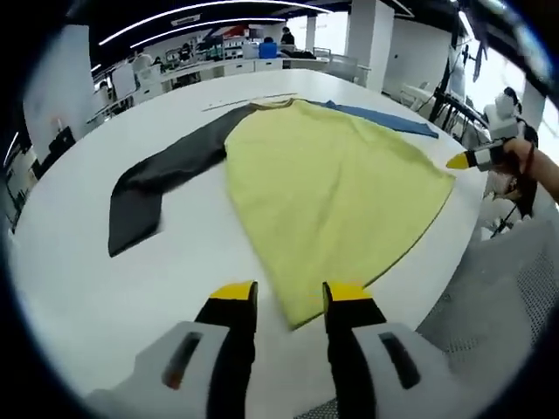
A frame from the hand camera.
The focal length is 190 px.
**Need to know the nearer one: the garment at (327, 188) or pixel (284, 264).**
pixel (284, 264)

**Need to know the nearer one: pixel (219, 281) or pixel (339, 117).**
pixel (219, 281)

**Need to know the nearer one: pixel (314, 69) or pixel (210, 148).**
pixel (210, 148)

